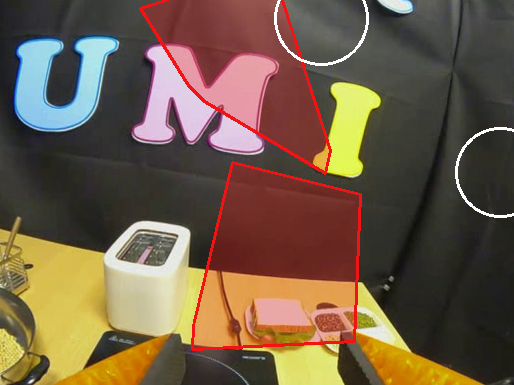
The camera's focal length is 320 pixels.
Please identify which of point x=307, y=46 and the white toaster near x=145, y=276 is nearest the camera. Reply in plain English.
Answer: Of point x=307, y=46 and the white toaster near x=145, y=276, the lower depth value goes to the white toaster near x=145, y=276.
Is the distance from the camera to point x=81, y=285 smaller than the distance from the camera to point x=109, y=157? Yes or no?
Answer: Yes
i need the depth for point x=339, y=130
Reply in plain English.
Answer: The depth of point x=339, y=130 is 0.909 metres.
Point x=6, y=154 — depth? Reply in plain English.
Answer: From the viewpoint of this photo, point x=6, y=154 is 0.722 metres away.
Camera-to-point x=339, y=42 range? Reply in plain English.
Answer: The distance between the lens and point x=339, y=42 is 0.855 metres.
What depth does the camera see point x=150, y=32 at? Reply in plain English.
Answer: The camera is separated from point x=150, y=32 by 0.774 metres.
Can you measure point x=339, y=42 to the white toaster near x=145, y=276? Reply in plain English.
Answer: The segment joining point x=339, y=42 and the white toaster near x=145, y=276 has a length of 0.896 metres.
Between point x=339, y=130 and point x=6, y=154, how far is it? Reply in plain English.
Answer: Point x=339, y=130 lies at a distance from point x=6, y=154 of about 1.024 metres.
